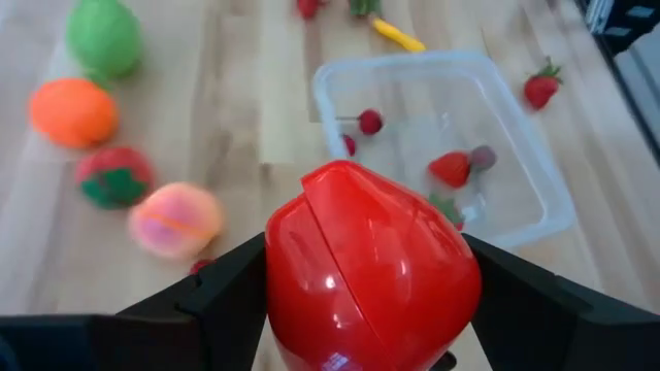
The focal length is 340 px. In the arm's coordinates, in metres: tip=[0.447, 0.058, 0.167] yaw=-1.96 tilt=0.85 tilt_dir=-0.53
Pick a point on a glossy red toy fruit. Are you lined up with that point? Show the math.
Glossy red toy fruit: at (372, 269)
Where the gripper would land, going straight down: (363, 247)
Offset right in the image ≈ -0.005 m, after correcting for the viewing angle (in raw pixels, the point is right of the landing spot)
Offset up in the image ≈ -0.015 m
Image right, in the arm's axes = (cos(yaw), sin(yaw)) = (cos(-1.96), sin(-1.96)) = (-0.379, -0.925)
Image up, in the arm's axes = (-sin(yaw), cos(yaw)) = (0.925, -0.379)
Move = offset right * image right + offset up * image up = -0.005 * (-0.379, -0.925) + (-0.015) * (0.925, -0.379) = (-0.012, 0.010) m
Goal = tip + move = (0.447, 0.058) + (-0.012, 0.010) = (0.435, 0.068) m
Distance to move = sqrt((-0.012)^2 + 0.010^2) = 0.016 m
Lined up (within 0.02 m)? 0.016 < 0.02, so yes
